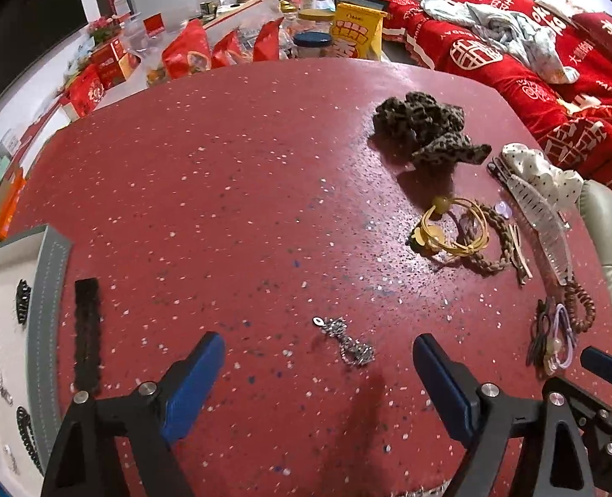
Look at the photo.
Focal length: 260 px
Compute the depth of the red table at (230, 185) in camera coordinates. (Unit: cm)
18.3 cm

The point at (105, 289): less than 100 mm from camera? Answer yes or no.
no

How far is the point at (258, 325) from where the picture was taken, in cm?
13.9 cm

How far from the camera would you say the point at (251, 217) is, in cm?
17.0 cm

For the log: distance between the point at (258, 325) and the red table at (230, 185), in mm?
103 mm

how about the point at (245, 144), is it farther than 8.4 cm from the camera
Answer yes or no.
yes

